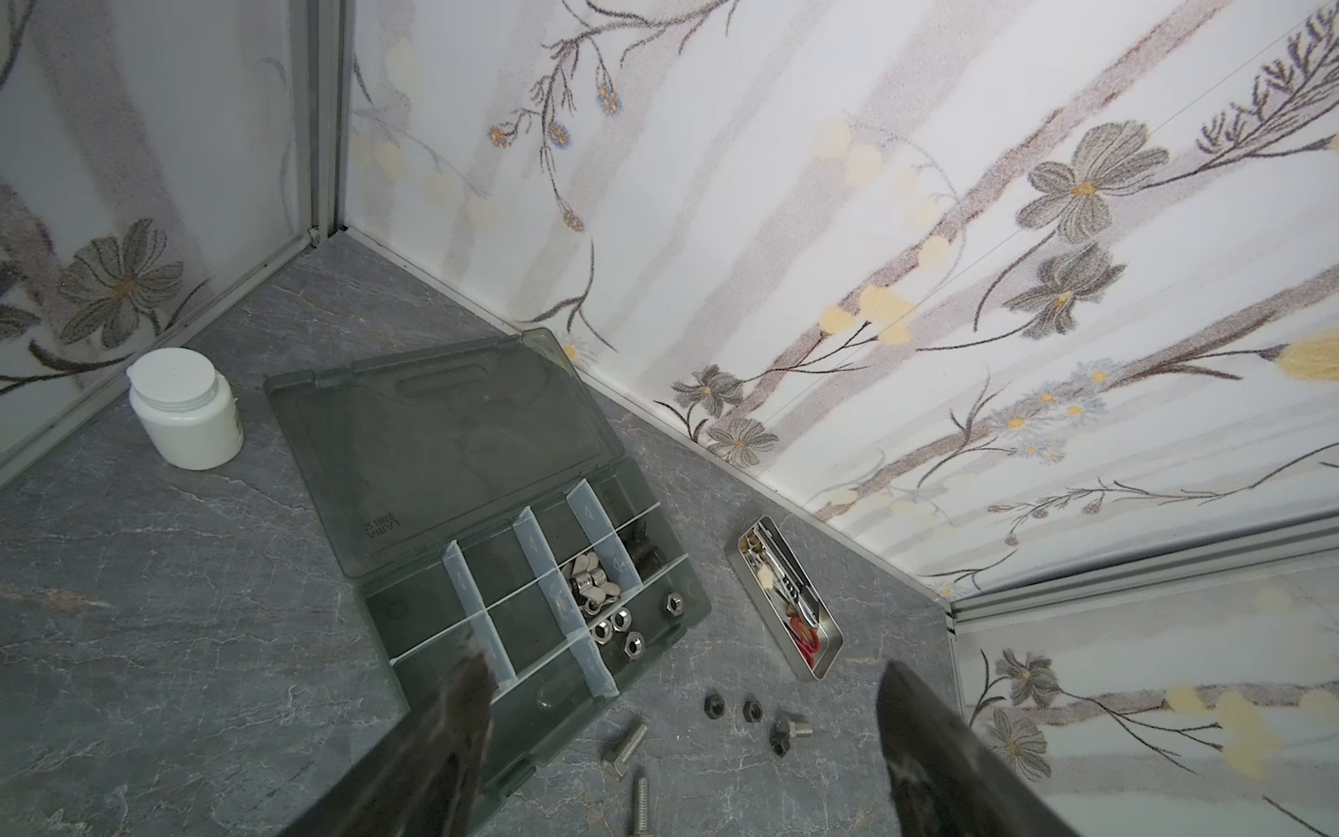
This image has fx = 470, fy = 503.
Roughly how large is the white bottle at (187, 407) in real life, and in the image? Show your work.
Real size ≈ 10.3 cm
Edge pixels: (155, 351), (220, 465)
Size in the image = √((220 − 155)² + (465 − 351)²) = 131 px
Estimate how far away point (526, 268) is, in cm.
57.5
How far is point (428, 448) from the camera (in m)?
0.485
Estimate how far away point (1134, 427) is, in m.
0.581
